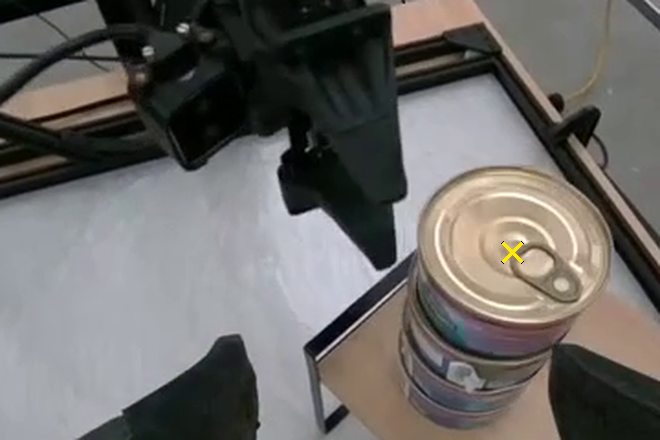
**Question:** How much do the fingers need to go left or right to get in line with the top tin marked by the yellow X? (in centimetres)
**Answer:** right 5 cm

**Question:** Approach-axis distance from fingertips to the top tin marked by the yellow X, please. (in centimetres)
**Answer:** around 14 cm

